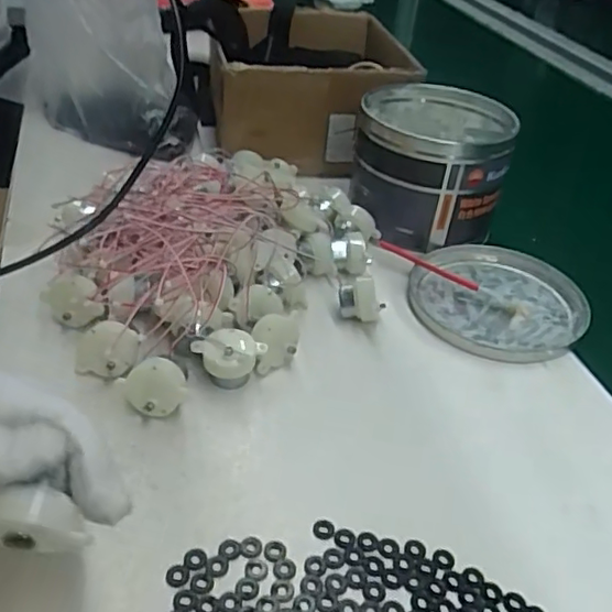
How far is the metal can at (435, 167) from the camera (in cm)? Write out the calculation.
Opposite edges: (353, 167), (509, 167)
Actual size ≈ 13.6 cm
Size in pixels = 509 - 353 = 156 px
Focal length ≈ 650 px
Distance = focal length × actual size / size in pixels = 650 × 13.6 / 156 = 56.7 cm
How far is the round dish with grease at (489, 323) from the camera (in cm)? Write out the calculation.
Opposite edges: (409, 273), (585, 333)
Actual size ≈ 14.1 cm
Size in pixels = √((585 - 409)² + (333 - 273)²) = 186 px
Distance = focal length × actual size / size in pixels = 650 × 14.1 / 186 = 49.3 cm
